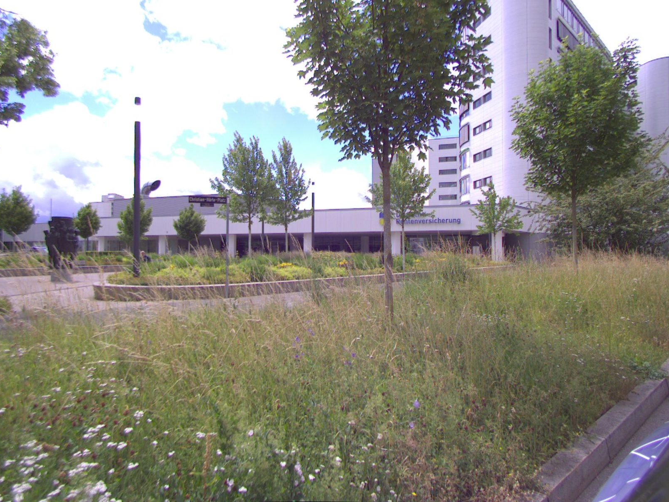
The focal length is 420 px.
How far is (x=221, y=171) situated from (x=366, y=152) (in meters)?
14.9

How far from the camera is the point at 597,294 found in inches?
289

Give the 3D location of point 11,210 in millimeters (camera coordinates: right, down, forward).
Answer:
(-23717, -2869, 29126)

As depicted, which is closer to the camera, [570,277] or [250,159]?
[570,277]

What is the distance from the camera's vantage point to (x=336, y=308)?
7461mm

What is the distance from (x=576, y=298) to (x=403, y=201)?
14.2m

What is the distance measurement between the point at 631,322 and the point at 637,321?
1036mm

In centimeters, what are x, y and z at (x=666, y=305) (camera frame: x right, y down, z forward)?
(557, 88, 733)

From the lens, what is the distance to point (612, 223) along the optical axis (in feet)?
59.8

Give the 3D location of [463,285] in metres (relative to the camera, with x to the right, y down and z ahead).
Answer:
(2.45, 0.63, 8.13)

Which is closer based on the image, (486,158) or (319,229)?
(319,229)

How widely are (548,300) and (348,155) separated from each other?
4.07 m

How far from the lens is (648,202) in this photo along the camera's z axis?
55.7 feet

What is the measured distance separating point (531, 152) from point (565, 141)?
1.10 metres

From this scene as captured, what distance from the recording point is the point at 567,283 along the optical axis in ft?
24.7

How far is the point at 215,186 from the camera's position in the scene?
64.5ft

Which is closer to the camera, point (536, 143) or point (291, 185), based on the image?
point (536, 143)

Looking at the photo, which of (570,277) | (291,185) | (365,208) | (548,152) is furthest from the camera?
(365,208)

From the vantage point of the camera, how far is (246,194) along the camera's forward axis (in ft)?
66.1

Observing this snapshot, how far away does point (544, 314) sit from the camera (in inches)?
265

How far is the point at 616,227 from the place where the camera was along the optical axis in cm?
1793

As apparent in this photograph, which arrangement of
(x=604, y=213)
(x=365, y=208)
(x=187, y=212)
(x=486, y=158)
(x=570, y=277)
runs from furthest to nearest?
1. (x=486, y=158)
2. (x=365, y=208)
3. (x=187, y=212)
4. (x=604, y=213)
5. (x=570, y=277)

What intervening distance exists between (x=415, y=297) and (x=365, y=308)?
1414mm
